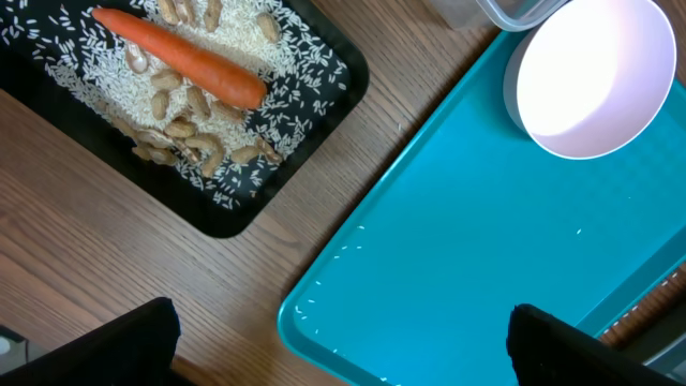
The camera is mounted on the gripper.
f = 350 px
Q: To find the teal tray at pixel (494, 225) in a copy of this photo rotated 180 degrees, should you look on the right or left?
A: left
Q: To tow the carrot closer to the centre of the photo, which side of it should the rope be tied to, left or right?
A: right
